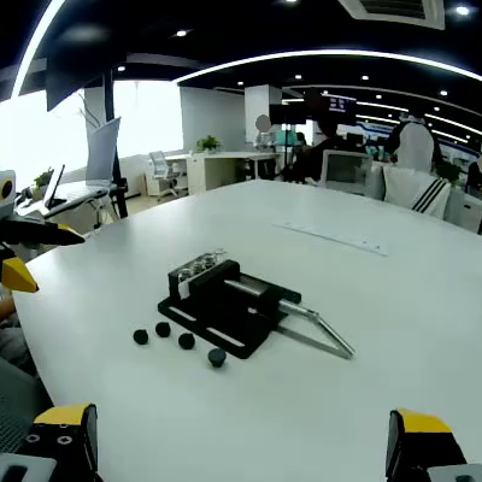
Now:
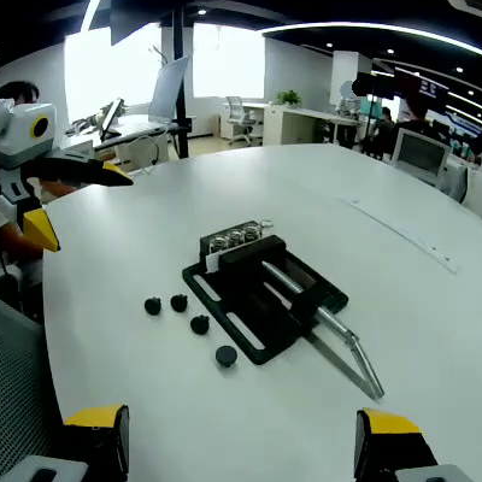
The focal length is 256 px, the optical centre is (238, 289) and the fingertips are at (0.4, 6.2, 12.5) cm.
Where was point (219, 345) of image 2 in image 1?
[207, 351]
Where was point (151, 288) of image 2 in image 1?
[134, 325]
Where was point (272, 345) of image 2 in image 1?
[251, 342]
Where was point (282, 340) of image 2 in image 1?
[258, 336]
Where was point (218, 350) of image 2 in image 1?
[209, 353]
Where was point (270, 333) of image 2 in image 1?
[246, 333]
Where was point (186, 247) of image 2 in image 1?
[153, 288]
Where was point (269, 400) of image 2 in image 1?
[262, 381]
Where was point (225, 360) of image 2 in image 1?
[217, 360]
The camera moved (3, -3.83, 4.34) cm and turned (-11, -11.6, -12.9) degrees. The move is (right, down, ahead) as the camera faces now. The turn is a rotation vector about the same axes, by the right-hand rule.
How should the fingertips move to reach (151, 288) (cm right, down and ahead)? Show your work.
Same point in image 1: (134, 325)
Lens distortion: too large to triangulate
Depth by eye ≈ 28.2 cm
Right of the camera ≈ -10.0 cm
Down from the camera ≈ -0.1 cm
From the fingertips = (right, down, depth) - fingertips = (-10.0, -0.1, 28.2) - (0.4, 6.2, 12.5) = (-10.4, -6.3, 15.7) cm
Would the fingertips close on that exact spot? no
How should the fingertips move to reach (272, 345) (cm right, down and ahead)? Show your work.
Same point in image 1: (251, 342)
Lens distortion: small
With the camera's turn undone = (251, 342) rotated by (11, 11.6, 12.9) degrees = (296, 301)
Shift in y = 301 - 345 = -44 px
Pixels from centre = 301 - 289 = 12 px
Depth = (focal length · move down - pixels from centre · move ahead) / shift = (256 · (-3.83) - 12 · 4.34) / (-44) = (-980.48 - 52.08) / (-44) = -1032.56 / (-44) = 23.5 cm
Right of the camera = (x - centre x) · depth / focal length = (272 - 238) · 23.5 / 256 = 3.1 cm
Down from the camera = (y - centre y) · depth / focal length = (345 - 289) · 23.5 / 256 = 5.1 cm
From the fingertips = (right, down, depth) - fingertips = (3.1, 5.1, 23.5) - (0.4, 6.2, 12.5) = (2.7, -1.1, 11.0) cm
Would the fingertips close on that exact spot? no
